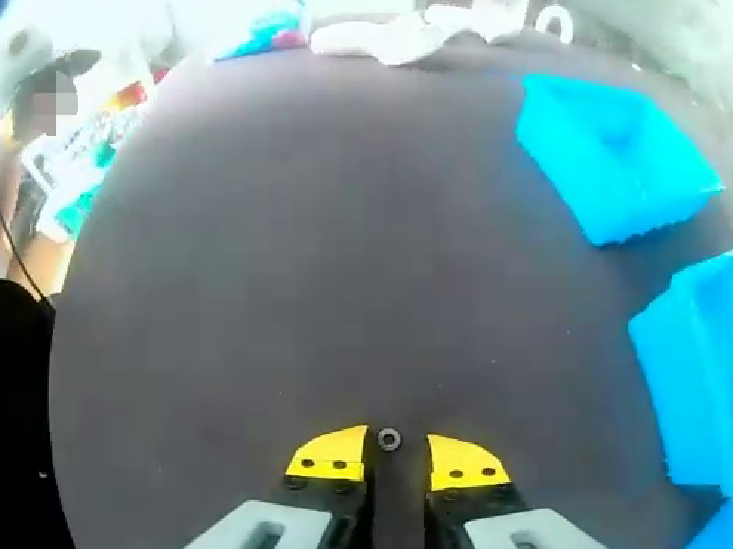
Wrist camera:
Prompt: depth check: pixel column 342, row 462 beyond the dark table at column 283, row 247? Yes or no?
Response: No.

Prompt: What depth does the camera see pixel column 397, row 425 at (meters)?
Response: About 0.121 meters.

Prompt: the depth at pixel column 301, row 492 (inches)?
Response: About 2.5 inches.

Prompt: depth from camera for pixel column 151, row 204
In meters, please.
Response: About 0.191 meters.

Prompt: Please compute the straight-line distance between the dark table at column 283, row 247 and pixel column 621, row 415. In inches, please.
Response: About 8.0 inches.

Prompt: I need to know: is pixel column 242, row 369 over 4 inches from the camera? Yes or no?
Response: Yes.

